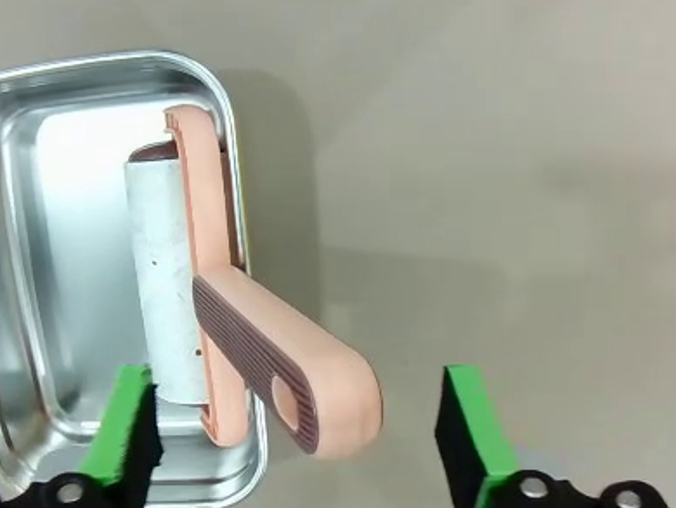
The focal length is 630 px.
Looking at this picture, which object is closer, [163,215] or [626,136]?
[163,215]

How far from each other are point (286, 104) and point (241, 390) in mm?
123

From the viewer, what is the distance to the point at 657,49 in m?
0.27

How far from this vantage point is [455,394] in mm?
129

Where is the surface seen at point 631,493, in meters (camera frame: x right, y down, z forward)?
(0.051, 0.041, 0.095)

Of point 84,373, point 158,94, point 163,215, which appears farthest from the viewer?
point 84,373

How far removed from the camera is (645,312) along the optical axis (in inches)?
11.74

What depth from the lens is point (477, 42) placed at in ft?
0.87

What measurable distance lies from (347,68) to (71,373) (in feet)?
0.65

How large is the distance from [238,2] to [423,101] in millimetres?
93

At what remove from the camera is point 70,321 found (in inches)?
11.10

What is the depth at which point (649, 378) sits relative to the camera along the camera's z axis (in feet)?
1.01

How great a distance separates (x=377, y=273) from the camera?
0.28 meters

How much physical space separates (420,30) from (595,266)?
5.55 inches

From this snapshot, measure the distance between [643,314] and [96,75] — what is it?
283 mm

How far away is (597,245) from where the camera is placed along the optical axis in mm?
289

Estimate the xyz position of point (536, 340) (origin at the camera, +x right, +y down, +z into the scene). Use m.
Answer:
(0.098, 0.043, 0.298)

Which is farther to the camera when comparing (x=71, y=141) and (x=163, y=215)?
(x=71, y=141)

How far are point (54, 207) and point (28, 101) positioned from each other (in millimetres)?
52

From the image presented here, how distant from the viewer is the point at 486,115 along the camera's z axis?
27.2 cm

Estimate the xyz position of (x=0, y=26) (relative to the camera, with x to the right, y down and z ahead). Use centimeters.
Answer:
(-15.7, -10.6, 24.9)

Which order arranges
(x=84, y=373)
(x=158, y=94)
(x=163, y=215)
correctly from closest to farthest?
1. (x=163, y=215)
2. (x=158, y=94)
3. (x=84, y=373)
